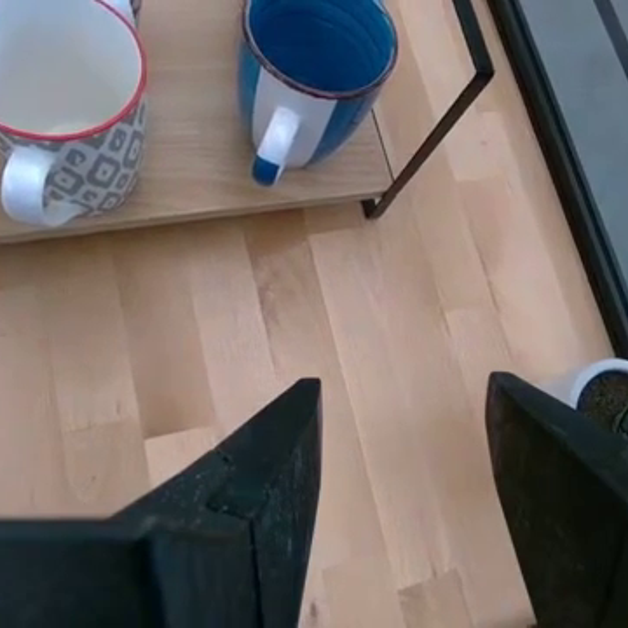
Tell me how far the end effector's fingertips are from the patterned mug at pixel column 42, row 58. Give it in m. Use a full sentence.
The patterned mug at pixel column 42, row 58 is 0.264 m away.
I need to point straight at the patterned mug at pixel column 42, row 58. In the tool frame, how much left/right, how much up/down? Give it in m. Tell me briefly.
Go 0.158 m left and 0.075 m up.
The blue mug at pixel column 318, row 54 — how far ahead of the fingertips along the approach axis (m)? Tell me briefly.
Around 0.288 m forward.
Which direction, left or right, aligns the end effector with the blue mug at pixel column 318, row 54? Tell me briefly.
Easy: left.
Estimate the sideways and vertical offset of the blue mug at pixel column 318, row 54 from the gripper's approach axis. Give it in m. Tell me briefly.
You'd move 0.030 m left and 0.081 m up.
